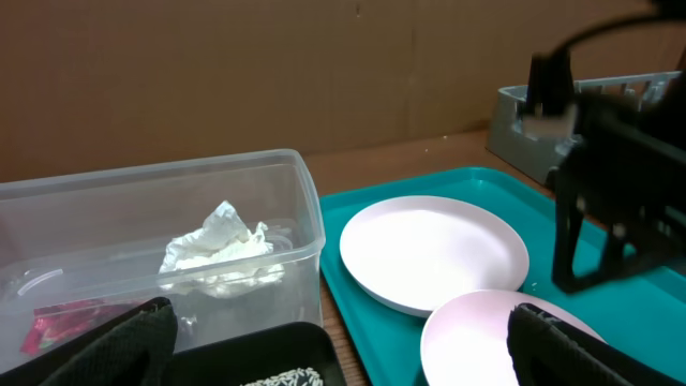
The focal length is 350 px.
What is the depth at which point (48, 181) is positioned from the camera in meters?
0.334

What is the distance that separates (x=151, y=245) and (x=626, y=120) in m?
0.420

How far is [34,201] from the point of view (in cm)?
33.1

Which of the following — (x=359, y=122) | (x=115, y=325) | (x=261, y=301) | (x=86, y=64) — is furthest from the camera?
(x=359, y=122)

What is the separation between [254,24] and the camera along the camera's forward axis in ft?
1.643

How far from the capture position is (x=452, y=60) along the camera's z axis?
0.616 meters

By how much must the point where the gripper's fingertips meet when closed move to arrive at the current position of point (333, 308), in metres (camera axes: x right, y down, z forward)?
(-0.009, 0.069, 0.221)

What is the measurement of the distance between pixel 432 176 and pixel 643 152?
13.55 inches

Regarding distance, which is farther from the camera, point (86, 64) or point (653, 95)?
point (653, 95)

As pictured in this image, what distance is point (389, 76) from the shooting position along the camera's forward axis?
0.596 m

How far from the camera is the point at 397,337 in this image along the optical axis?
283 mm

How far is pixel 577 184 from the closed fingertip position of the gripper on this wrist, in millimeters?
156

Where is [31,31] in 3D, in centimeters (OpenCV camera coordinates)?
(-39.5, -20.6, 43.6)

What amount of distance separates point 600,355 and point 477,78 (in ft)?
2.175

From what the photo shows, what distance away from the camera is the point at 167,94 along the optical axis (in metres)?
0.511

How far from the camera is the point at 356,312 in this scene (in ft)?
1.007

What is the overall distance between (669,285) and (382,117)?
447mm

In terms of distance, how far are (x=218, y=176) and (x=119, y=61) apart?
267mm

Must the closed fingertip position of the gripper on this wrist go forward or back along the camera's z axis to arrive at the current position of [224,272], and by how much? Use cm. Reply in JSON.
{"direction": "forward", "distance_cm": 12.1}

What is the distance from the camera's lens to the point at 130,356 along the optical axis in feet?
0.247

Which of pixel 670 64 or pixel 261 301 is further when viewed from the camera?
pixel 670 64

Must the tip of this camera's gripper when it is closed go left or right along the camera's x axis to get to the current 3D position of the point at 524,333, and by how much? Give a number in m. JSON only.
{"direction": "right", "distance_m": 0.047}

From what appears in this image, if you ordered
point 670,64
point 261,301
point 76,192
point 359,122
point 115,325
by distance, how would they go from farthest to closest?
point 670,64
point 359,122
point 76,192
point 261,301
point 115,325

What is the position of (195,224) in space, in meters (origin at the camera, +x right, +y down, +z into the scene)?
(-0.165, 0.033, 0.385)

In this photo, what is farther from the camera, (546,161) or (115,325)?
(546,161)

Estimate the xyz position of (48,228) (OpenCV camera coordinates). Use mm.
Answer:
(-298, 35, 346)

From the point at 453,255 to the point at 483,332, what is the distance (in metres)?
0.113
